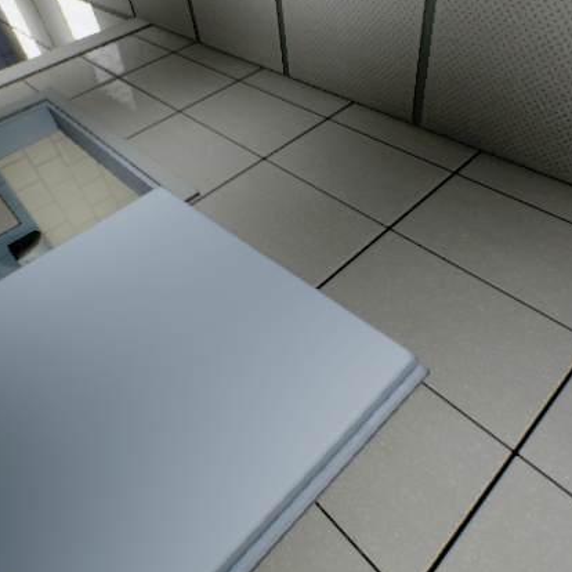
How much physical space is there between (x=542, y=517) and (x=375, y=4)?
213 centimetres

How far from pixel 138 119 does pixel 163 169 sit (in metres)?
0.66

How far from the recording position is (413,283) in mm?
1680

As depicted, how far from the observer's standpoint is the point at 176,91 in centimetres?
288

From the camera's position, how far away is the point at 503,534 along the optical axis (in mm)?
1167

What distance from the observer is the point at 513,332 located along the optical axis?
4.96 ft

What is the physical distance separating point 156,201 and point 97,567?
1406mm

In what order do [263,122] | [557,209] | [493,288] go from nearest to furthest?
[493,288] < [557,209] < [263,122]

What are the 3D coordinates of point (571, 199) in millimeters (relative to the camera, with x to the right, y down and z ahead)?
(1209, -372, 1867)

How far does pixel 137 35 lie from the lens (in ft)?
11.9

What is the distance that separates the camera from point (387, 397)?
1237 millimetres

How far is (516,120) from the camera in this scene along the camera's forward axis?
6.22 feet

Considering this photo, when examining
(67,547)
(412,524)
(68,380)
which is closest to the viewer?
(67,547)

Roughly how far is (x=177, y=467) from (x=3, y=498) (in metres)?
0.46

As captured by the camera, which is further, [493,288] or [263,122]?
[263,122]

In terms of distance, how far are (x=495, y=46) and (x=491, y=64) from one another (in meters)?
0.07

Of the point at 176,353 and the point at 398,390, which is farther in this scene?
the point at 176,353

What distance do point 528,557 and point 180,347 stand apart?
3.51ft

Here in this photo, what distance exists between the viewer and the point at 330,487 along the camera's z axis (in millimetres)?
1277

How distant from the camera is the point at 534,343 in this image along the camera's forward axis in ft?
4.85

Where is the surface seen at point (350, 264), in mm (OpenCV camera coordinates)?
(256, -91, 1773)

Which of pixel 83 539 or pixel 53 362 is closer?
pixel 83 539

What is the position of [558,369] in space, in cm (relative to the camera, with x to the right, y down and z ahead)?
(85, 26, 142)
